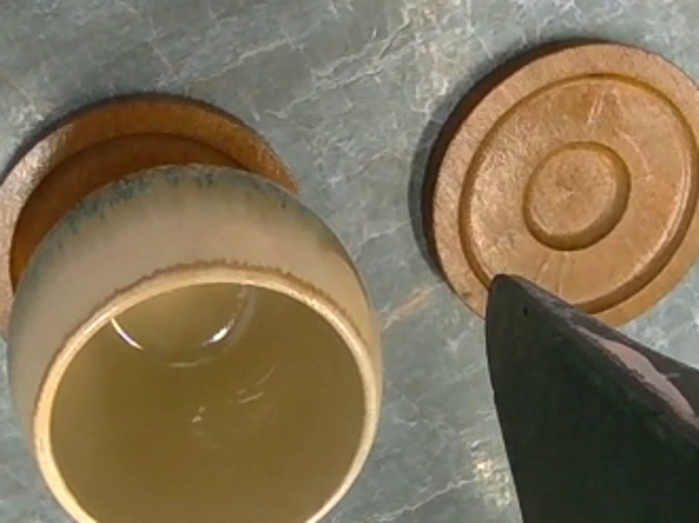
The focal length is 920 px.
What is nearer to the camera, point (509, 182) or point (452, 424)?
point (509, 182)

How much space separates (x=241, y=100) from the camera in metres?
0.296

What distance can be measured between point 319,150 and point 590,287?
0.374ft

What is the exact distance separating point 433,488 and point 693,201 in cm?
14.7

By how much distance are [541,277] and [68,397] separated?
0.591ft

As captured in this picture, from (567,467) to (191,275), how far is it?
0.110m

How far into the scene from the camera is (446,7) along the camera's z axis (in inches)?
11.92

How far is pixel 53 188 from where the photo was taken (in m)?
0.271

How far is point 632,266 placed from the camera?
0.350m

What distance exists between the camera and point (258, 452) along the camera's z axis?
0.859 feet

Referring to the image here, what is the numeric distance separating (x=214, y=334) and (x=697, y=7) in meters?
0.202

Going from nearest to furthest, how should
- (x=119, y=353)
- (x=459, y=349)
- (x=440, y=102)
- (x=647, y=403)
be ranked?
1. (x=647, y=403)
2. (x=119, y=353)
3. (x=440, y=102)
4. (x=459, y=349)

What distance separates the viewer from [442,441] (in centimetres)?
36.9

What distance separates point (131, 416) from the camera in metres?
0.267

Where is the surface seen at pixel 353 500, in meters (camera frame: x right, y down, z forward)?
(0.000, 0.093, 0.368)

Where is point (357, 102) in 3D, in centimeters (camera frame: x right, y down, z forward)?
(0.2, -5.4, 30.7)

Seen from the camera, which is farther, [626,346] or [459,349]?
[459,349]

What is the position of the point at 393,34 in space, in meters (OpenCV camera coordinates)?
(0.014, -0.075, 0.301)

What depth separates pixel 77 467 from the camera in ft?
0.750

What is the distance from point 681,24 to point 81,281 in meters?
0.230

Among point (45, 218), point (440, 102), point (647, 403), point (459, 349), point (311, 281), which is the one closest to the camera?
point (647, 403)

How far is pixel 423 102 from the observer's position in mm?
313

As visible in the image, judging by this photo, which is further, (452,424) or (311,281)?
(452,424)
